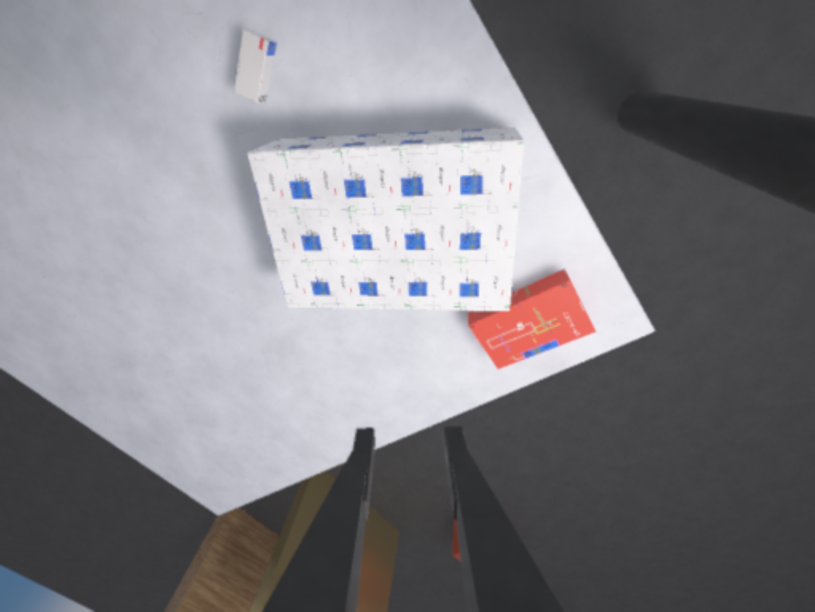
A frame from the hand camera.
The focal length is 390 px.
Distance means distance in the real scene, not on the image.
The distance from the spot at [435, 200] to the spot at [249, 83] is 208 millimeters.
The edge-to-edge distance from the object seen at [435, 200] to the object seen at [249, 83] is 36 millimeters.
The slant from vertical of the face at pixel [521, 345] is 90°.
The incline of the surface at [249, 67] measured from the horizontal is 0°.
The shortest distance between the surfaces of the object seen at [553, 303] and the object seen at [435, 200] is 21 millimeters.
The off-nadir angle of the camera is 33°.
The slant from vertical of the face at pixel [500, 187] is 90°.
